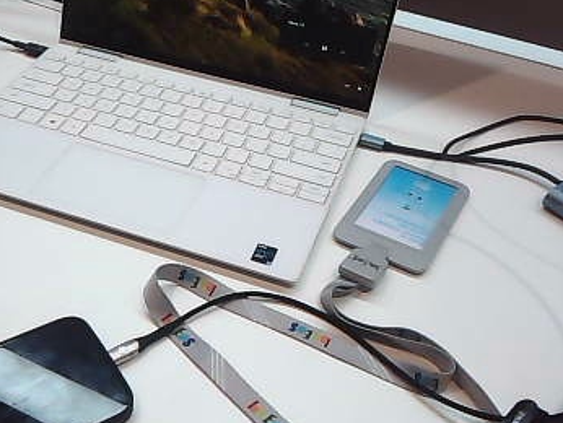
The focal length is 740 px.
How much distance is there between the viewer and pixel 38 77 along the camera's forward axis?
633mm

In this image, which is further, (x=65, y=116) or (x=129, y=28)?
(x=129, y=28)

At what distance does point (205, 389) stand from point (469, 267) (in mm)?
207

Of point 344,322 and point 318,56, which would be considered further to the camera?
point 318,56

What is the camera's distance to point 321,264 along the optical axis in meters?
0.51

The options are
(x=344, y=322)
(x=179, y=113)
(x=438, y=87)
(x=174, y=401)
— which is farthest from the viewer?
(x=438, y=87)

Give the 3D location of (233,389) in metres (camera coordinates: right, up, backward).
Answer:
(-0.028, -0.102, -0.423)

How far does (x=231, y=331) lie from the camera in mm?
455

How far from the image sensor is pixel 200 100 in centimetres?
63.0

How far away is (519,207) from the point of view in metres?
0.57

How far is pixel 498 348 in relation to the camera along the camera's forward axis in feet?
1.54

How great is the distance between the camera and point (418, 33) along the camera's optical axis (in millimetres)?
768

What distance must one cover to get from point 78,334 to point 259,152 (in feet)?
0.72

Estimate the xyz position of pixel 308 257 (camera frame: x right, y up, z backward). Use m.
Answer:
(0.018, -0.031, -0.503)

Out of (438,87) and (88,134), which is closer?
(88,134)

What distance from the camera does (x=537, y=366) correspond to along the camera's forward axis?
1.513ft

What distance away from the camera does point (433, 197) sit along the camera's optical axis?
1.859 ft

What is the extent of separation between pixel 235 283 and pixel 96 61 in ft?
0.95

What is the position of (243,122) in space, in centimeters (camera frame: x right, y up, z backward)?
(-3.1, 7.3, -60.9)

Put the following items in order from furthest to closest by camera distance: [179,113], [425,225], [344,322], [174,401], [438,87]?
[438,87] → [179,113] → [425,225] → [344,322] → [174,401]

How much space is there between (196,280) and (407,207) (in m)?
0.17

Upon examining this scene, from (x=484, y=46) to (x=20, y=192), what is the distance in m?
0.47

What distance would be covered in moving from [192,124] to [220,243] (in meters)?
0.14
